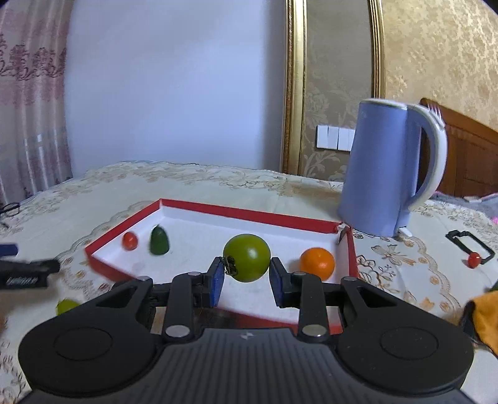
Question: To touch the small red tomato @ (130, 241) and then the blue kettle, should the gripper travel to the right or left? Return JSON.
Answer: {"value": "right"}

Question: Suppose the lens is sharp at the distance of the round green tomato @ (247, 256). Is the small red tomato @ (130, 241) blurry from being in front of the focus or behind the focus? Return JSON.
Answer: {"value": "behind the focus"}

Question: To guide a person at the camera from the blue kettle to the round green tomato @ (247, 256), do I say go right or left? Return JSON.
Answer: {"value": "left"}

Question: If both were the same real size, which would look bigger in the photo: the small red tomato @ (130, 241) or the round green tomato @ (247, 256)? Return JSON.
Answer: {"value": "the round green tomato"}

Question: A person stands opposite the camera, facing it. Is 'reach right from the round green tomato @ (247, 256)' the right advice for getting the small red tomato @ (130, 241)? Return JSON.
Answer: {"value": "yes"}

